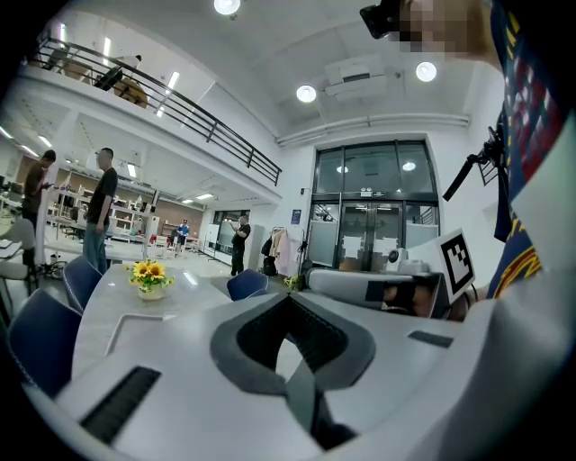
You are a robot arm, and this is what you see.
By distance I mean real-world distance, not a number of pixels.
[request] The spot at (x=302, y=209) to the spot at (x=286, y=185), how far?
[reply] 3.6 ft
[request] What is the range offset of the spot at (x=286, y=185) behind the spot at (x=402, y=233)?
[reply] 5.8 ft
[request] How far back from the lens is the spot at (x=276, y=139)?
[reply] 14.8 ft
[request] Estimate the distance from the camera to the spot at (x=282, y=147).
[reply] 15.9 ft
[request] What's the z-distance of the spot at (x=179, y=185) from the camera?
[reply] 13.5 ft
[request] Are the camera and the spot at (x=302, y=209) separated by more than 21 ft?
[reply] no
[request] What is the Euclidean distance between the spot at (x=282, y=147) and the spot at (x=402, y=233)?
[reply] 16.2 ft
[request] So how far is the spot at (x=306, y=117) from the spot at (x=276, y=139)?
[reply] 4.3 ft
